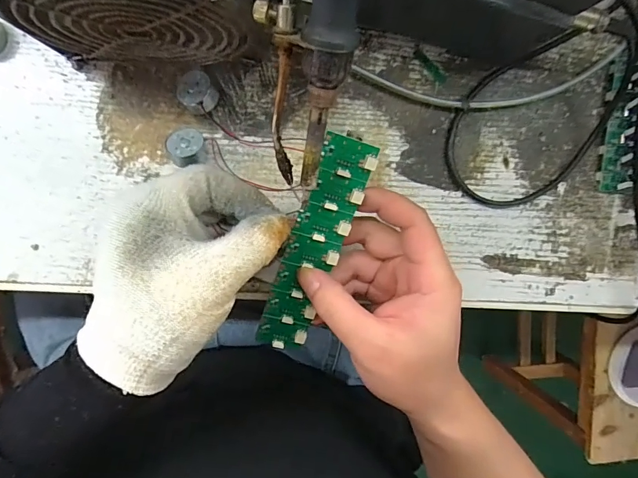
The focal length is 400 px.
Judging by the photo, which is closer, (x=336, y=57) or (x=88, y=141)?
(x=336, y=57)

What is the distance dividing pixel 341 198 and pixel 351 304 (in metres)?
0.059

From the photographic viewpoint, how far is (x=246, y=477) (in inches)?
11.98

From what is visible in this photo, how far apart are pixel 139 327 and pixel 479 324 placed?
3.968ft

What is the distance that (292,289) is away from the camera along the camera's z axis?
246 mm

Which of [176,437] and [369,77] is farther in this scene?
[176,437]

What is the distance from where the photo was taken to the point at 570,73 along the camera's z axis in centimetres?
29.8

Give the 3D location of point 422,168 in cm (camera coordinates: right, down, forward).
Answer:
(7.6, -5.2, 29.5)

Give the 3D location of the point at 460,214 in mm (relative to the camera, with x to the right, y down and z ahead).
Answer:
(107, -18, 303)

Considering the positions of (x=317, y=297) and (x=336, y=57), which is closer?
(x=336, y=57)

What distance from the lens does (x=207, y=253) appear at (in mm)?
190

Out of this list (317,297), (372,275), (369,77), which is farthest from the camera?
(369,77)

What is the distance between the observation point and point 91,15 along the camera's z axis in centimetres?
18.8

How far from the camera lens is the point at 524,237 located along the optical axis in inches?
12.21

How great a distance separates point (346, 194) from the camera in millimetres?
225

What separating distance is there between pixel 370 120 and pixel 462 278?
0.138 meters

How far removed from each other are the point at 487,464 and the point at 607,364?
558 millimetres

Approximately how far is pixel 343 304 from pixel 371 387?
5.2 centimetres

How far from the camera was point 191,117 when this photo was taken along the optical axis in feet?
0.894

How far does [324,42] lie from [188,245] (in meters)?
0.109

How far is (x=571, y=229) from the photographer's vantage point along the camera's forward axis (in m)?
0.313

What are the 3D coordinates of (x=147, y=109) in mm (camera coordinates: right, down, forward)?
(-114, -86, 268)

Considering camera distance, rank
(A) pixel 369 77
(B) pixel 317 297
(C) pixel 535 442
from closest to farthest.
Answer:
(B) pixel 317 297, (A) pixel 369 77, (C) pixel 535 442
